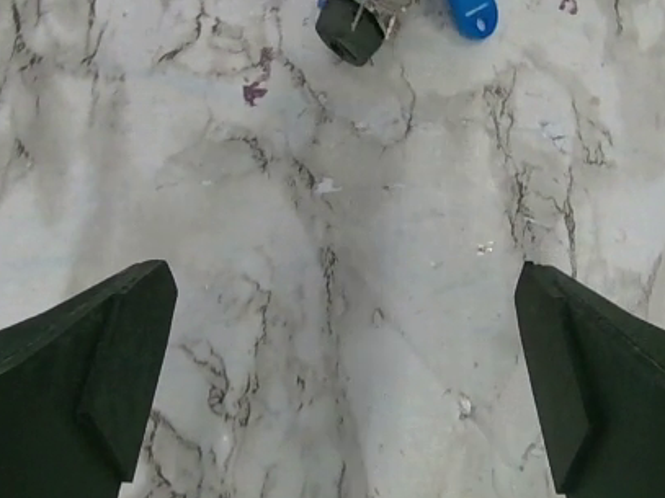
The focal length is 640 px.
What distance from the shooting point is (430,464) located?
231 mm

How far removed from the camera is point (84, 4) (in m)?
0.246

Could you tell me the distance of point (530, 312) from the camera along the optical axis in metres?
0.142

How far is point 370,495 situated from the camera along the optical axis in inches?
8.99

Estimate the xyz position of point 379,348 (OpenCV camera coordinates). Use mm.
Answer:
(18, 36, 236)

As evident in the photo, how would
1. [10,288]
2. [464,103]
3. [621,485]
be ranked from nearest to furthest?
[621,485], [10,288], [464,103]

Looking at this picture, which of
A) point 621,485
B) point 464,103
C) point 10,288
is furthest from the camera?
point 464,103

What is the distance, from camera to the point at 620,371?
89 millimetres

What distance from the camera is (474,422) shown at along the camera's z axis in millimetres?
235

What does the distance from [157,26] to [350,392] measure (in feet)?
0.515

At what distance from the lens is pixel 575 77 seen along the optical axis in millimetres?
258

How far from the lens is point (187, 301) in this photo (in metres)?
0.233

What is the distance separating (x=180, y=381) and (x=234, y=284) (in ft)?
0.123

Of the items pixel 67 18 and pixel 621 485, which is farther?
pixel 67 18

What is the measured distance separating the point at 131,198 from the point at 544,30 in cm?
18.1

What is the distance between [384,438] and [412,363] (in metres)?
0.028

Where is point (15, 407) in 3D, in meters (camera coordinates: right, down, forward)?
(-0.042, 0.021, 0.088)

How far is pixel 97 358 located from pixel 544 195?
0.189 metres

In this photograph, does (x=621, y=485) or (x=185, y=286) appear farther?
(x=185, y=286)

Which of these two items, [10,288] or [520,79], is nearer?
[10,288]

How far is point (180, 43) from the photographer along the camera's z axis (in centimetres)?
24.7

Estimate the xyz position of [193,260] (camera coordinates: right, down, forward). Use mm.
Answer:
(-50, 4, 235)

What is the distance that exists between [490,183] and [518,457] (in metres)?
0.103
